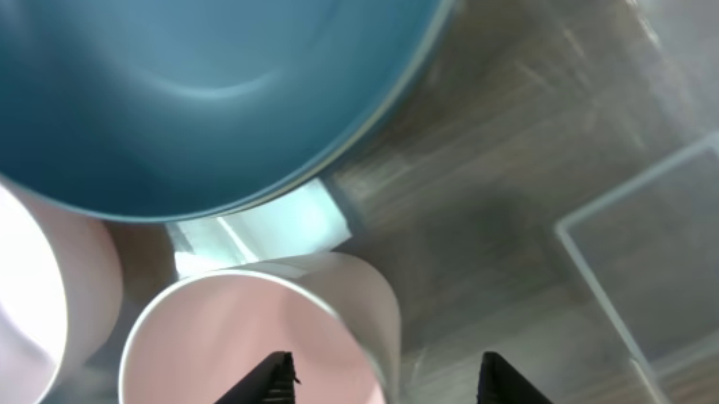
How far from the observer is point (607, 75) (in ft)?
0.549

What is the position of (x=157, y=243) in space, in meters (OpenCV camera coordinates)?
(-0.099, 0.021, 0.222)

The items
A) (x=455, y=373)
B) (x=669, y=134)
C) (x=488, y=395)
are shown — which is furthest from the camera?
(x=455, y=373)

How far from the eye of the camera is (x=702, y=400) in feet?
0.551

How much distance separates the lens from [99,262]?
0.207 meters

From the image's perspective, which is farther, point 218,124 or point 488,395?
point 218,124

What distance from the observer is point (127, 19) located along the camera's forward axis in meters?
0.186

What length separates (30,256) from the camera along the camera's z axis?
239 mm

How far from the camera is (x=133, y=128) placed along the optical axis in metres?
0.181

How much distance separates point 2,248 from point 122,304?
2.93 inches

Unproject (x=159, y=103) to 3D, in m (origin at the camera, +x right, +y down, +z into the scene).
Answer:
(-0.081, -0.040, 0.186)

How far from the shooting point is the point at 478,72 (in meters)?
0.179

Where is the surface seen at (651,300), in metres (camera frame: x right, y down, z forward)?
(0.120, 0.040, 0.170)

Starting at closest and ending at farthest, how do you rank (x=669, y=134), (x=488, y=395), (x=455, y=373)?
(x=488, y=395) → (x=669, y=134) → (x=455, y=373)

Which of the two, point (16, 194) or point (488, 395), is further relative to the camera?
point (16, 194)

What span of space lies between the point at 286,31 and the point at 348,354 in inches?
5.48

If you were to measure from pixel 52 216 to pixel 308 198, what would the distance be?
10.5 centimetres

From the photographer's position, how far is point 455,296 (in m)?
0.189

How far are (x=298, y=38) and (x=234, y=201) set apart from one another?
0.074 metres

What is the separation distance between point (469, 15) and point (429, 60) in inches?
0.92

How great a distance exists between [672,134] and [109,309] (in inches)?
10.14

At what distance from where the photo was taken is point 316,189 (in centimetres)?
19.7

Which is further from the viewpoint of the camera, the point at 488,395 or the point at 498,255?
the point at 498,255
